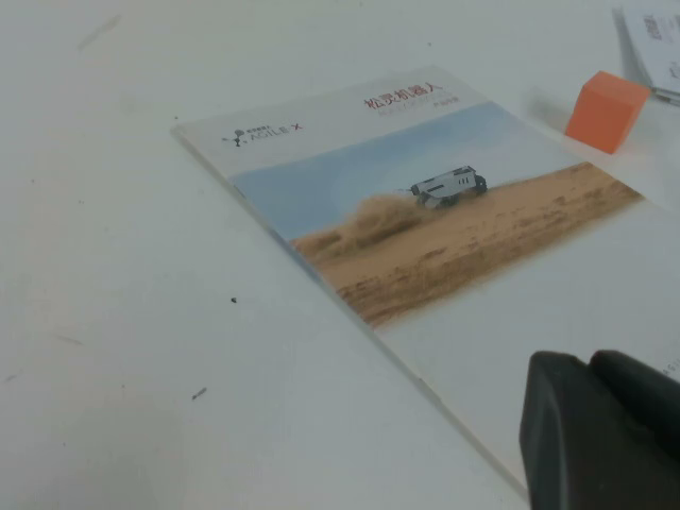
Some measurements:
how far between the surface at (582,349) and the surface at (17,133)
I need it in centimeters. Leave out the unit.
33.1
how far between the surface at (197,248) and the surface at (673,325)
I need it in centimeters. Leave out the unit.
23.4
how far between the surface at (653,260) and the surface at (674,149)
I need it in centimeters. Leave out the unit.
15.8
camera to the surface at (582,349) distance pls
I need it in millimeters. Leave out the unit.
293
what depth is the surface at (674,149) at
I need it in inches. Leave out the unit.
18.3
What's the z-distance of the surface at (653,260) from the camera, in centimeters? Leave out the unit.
35.0
